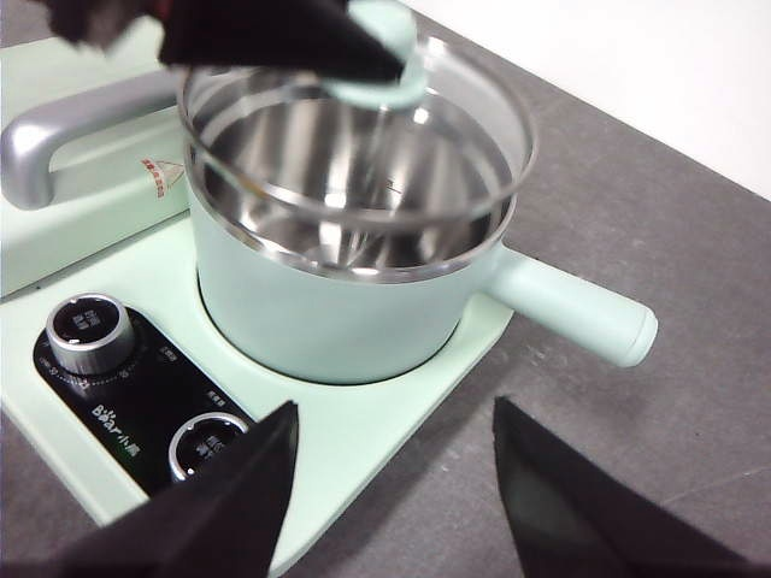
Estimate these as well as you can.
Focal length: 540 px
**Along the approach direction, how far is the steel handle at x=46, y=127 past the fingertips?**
15.4 cm

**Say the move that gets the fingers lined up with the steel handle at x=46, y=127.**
15.9 cm to the left, 5.1 cm up

